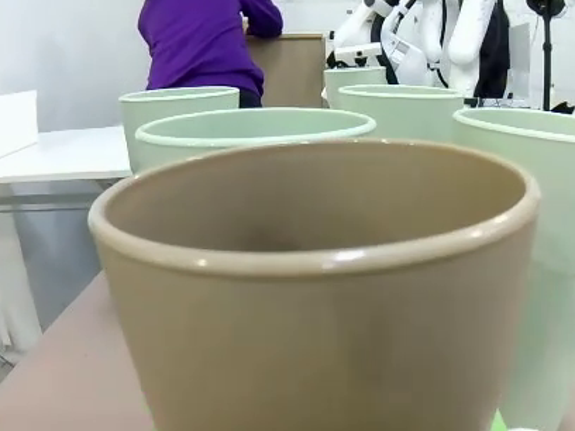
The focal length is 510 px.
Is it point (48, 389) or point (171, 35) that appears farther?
point (171, 35)

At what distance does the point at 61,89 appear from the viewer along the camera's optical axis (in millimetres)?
1979

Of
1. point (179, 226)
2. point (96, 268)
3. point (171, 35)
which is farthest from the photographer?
point (96, 268)

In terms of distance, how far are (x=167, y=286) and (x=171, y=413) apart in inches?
1.02

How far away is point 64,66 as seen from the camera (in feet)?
6.561

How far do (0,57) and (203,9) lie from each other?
74.9 centimetres

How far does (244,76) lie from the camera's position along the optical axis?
5.357 feet

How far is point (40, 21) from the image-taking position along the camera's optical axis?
178.7cm

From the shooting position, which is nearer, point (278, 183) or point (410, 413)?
point (410, 413)

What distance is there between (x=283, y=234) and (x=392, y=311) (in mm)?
67

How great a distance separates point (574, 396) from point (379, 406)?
0.266m

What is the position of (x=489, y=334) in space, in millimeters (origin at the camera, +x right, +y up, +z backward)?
(30, -17, -70)

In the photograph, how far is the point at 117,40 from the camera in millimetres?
2504

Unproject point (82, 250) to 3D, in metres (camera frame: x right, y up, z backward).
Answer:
(-0.926, -0.149, -2.182)

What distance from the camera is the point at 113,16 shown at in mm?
2434

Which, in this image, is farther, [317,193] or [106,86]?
[106,86]

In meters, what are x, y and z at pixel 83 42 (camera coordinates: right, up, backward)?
(-0.932, 0.806, -2.143)

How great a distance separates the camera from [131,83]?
268.2cm

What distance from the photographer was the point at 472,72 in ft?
5.706

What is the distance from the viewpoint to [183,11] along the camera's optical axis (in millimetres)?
1543

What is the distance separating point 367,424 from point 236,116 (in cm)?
18.4

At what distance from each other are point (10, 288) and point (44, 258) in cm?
18.7

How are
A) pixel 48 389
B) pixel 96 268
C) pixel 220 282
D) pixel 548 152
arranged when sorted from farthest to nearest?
pixel 96 268 > pixel 48 389 > pixel 548 152 > pixel 220 282
